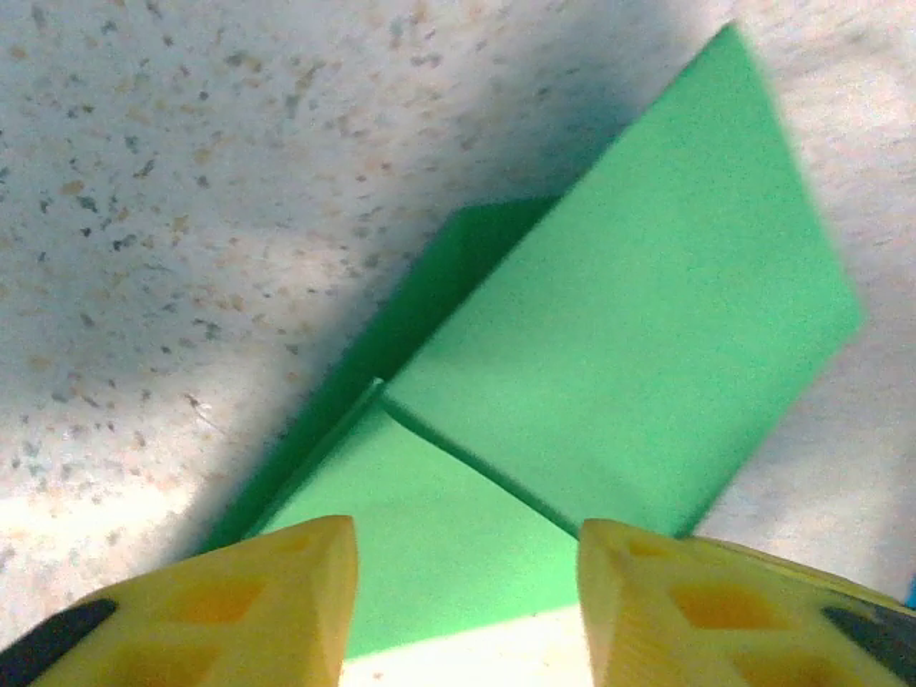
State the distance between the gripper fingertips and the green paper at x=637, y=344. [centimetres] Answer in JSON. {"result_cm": 6.6}
